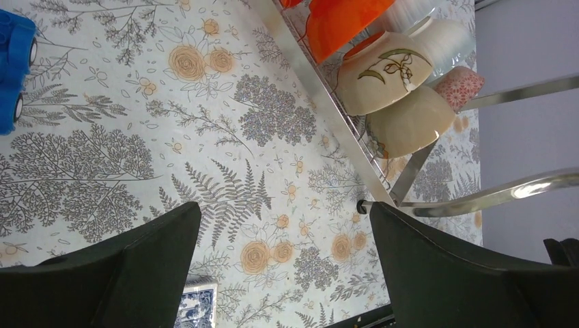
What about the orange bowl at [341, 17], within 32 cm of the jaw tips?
Yes.
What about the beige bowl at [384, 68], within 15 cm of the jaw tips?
No.
